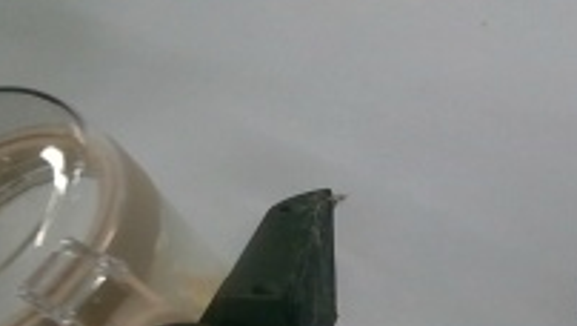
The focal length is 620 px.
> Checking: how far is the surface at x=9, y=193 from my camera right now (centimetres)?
Around 20.0 cm
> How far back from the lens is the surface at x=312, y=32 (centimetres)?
Around 35.4 cm
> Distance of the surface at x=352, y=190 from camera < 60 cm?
Yep
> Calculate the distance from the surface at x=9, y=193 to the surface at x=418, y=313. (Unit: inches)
Around 5.3 in
